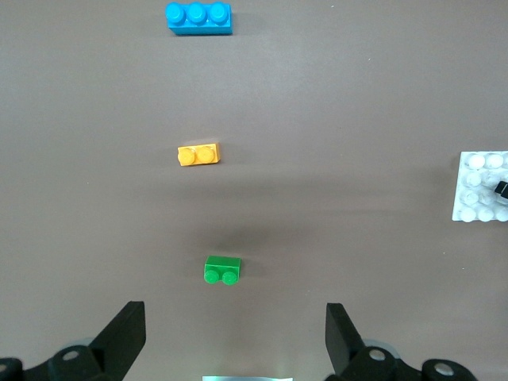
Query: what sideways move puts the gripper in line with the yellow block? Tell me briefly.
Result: My estimate is 71 millimetres to the left.
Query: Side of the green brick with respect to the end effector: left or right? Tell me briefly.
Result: Left, as far as I can tell.
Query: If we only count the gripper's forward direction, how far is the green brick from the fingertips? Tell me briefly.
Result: Roughly 381 millimetres.
